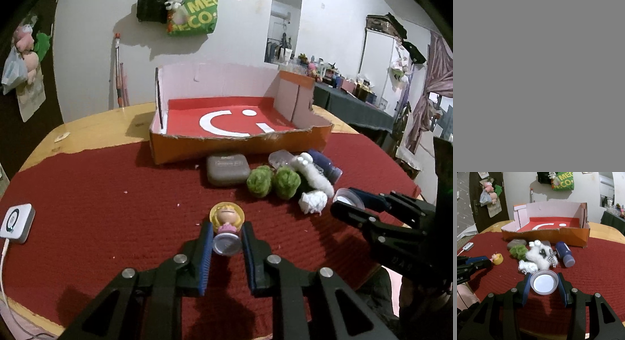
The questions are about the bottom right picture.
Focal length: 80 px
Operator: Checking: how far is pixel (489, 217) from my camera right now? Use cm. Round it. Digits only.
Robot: 104
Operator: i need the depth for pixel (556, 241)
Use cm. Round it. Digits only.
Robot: 20
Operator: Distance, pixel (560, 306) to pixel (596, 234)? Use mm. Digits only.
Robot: 306
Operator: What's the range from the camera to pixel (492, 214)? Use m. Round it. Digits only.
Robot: 1.07
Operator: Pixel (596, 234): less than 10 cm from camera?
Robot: Nope
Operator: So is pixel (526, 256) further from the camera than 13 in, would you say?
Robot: Nope
